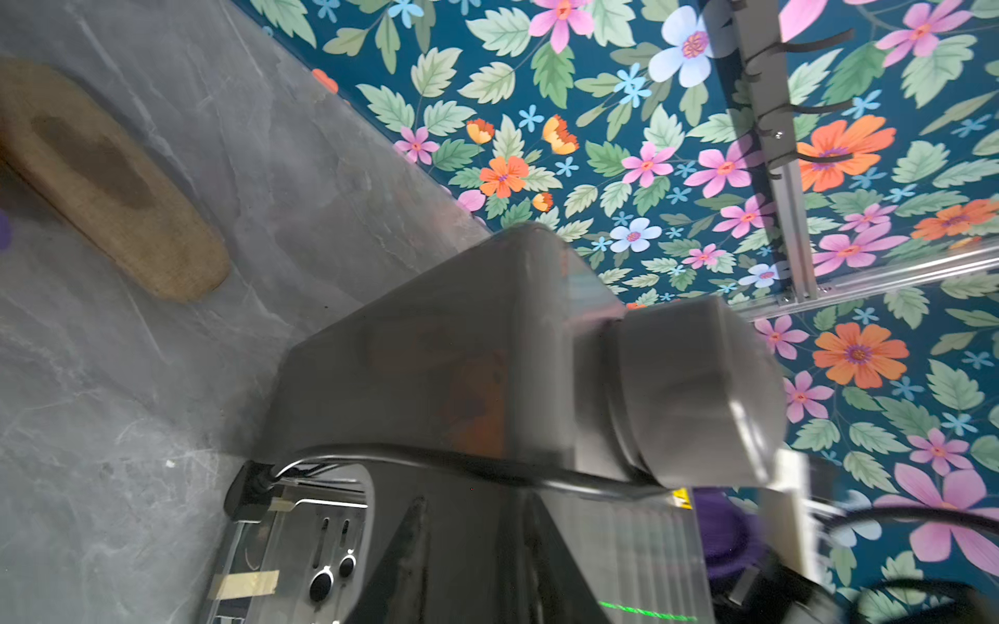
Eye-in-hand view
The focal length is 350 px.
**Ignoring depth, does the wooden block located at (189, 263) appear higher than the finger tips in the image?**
yes

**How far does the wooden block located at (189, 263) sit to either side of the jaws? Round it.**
left: 21 cm

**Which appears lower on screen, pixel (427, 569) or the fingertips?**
pixel (427, 569)

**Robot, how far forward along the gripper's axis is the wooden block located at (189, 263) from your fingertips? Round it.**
~18 cm

